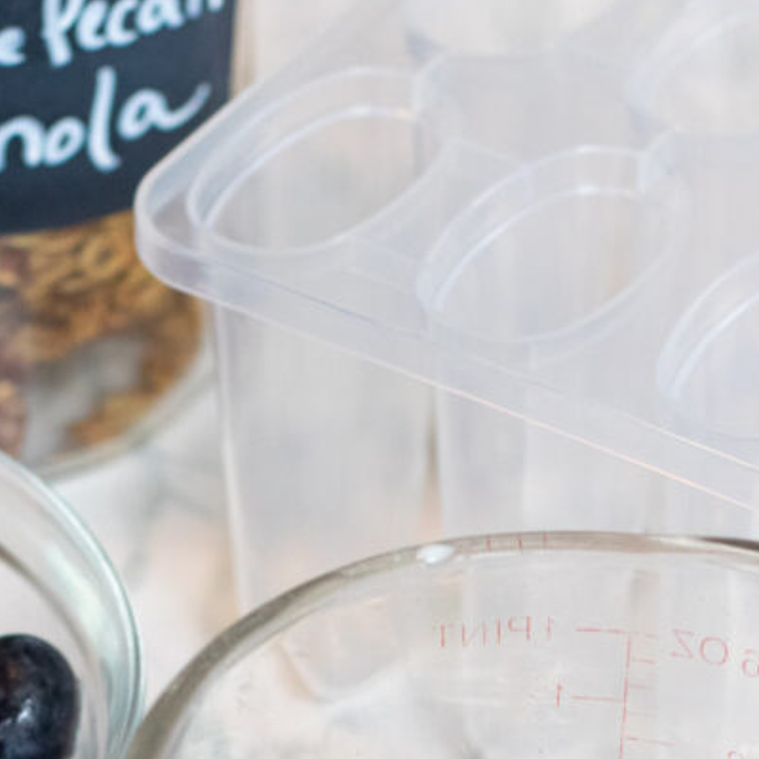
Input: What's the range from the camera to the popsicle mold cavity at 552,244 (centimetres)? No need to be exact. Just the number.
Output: 46
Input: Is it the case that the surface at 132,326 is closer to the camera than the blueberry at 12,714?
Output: nope
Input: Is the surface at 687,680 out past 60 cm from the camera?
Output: nope
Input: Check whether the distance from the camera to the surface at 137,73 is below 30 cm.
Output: nope
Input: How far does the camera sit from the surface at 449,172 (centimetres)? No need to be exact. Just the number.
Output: 44
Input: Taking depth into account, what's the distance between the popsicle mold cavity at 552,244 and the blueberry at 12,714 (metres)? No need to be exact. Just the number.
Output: 0.10
